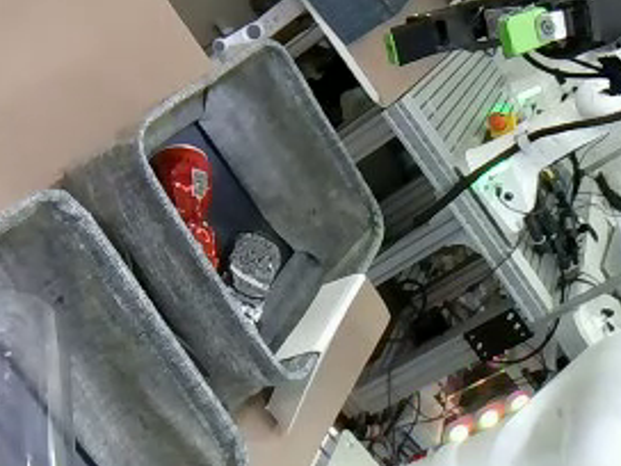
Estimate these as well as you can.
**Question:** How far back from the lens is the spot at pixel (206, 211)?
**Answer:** 75.8 cm

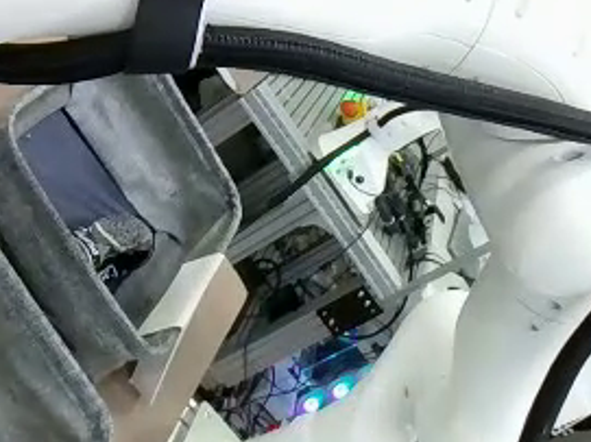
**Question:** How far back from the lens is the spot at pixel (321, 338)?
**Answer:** 209.1 cm

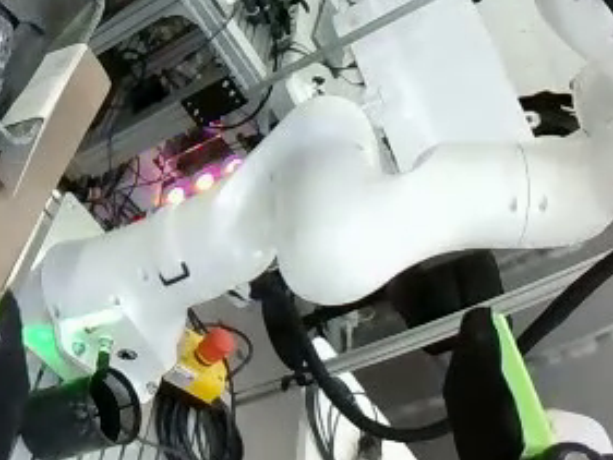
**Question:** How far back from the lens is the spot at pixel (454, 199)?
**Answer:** 65.5 cm

